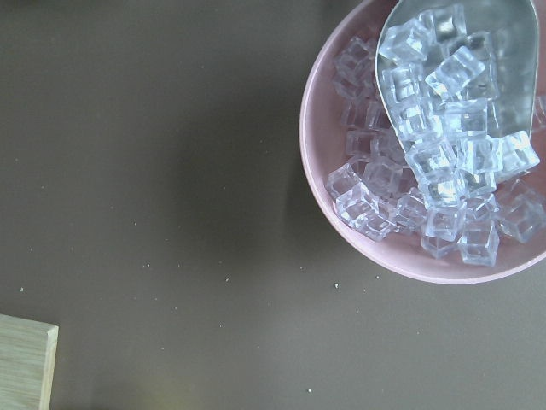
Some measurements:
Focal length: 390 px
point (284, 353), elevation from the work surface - 0.0 cm.
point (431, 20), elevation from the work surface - 9.0 cm.
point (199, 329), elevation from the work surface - 0.0 cm.
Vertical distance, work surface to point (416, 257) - 6.0 cm.
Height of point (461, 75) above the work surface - 9.8 cm.
